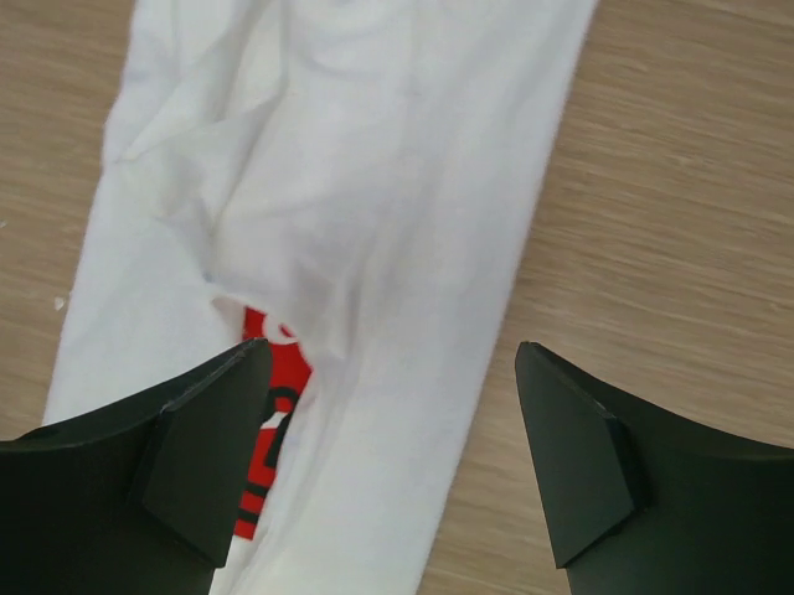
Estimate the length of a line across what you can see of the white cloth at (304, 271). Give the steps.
True size ≈ 25.1 cm
Edge pixels: (91, 220), (501, 320)
Size in the image = √((501 - 91)² + (320 - 220)²) = 422 px
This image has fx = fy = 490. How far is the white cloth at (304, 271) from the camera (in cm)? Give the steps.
Distance = focal length × true size / size in the image = 490 × 25.1 / 422 = 29.1 cm
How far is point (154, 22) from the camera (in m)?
0.286
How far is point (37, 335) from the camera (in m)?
0.292
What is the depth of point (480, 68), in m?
0.278
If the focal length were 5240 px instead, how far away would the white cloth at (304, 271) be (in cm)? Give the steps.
Distance = focal length × true size / size in the image = 5240 × 25.1 / 422 = 311.7 cm
